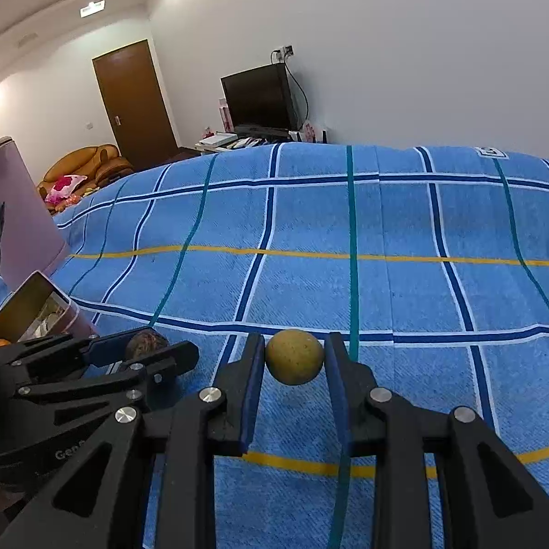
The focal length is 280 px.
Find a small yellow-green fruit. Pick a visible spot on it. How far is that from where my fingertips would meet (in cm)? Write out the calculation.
Where the fingertips would meet: at (295, 346), depth ≈ 12.9 cm
Small yellow-green fruit: at (294, 354), depth ≈ 11.0 cm
Forward = object depth - fingertip depth = 11.0 - 12.9 = -1.9 cm
Right of the fingertips ≈ 0.0 cm
Down from the fingertips ≈ -0.2 cm
Distance = √(forward² + right² + down²) = √((-1.9)² + 0.0² + (-0.2)²) = 1.9 cm
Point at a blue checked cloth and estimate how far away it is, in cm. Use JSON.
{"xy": [461, 329], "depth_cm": 15.1}
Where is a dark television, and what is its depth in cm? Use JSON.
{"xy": [256, 95], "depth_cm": 160.6}
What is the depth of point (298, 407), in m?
0.137
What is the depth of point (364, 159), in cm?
24.9
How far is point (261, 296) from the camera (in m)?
0.204
